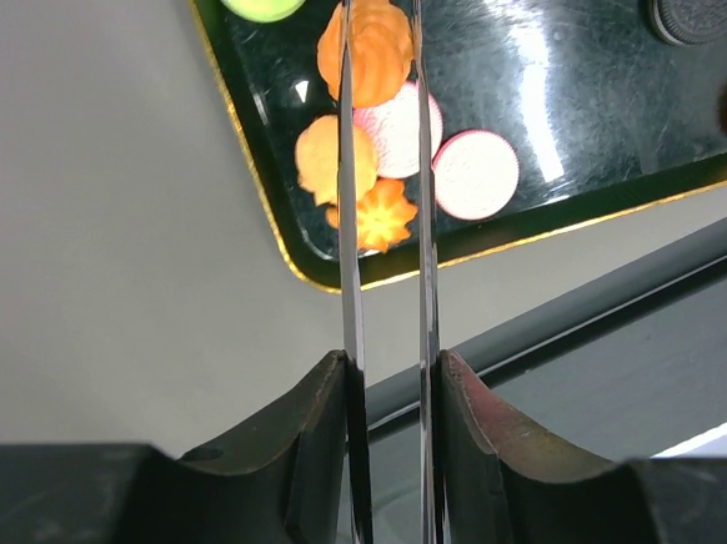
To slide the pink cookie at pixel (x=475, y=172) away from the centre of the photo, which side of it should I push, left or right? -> left
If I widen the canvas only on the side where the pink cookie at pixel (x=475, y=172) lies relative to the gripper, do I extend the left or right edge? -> right
